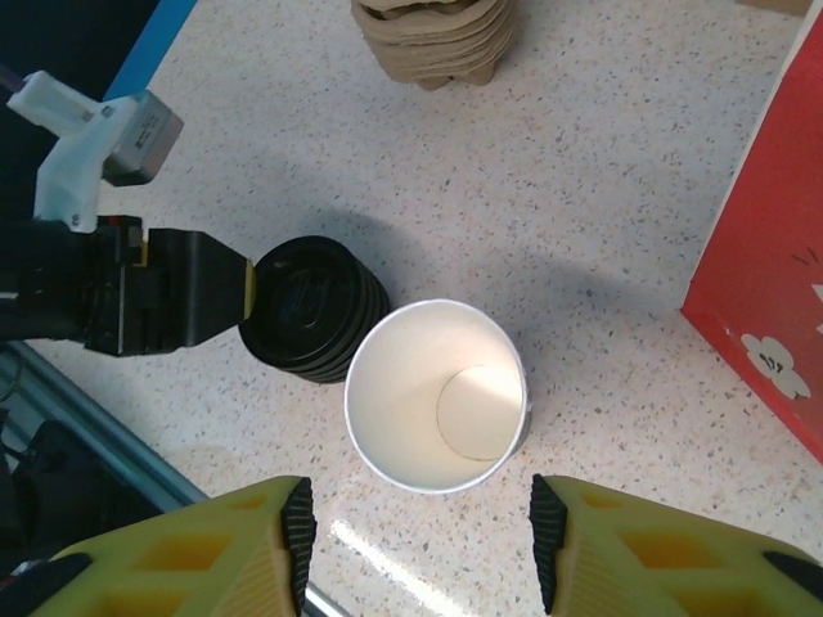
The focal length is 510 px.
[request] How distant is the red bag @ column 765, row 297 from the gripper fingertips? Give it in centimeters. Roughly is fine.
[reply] 18
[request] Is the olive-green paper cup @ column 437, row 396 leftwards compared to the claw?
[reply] No
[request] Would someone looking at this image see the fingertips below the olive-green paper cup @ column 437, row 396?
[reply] Yes
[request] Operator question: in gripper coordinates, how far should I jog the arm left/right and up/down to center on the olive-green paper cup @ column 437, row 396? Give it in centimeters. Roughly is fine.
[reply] right by 1 / down by 13
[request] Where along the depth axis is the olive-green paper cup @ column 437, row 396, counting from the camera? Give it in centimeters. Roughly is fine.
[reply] 33
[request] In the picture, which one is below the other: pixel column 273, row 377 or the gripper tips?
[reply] The gripper tips
